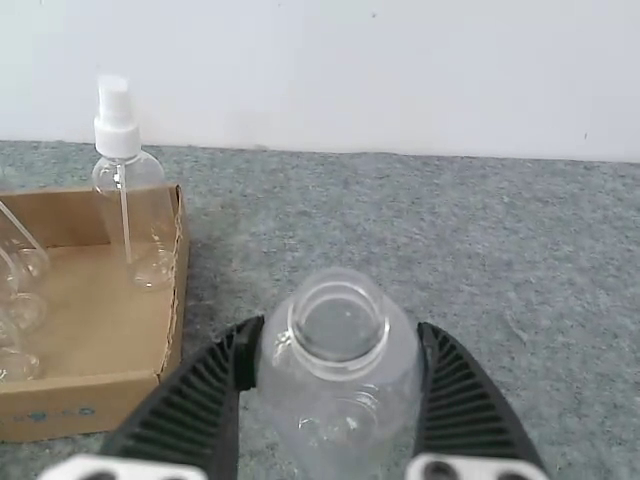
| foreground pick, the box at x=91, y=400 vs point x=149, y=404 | Point x=149, y=404. |
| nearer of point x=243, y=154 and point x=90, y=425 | Point x=90, y=425. |
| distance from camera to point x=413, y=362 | 5 inches. |
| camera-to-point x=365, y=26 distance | 17 inches. |
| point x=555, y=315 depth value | 14 inches. |
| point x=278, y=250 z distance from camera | 15 inches. |
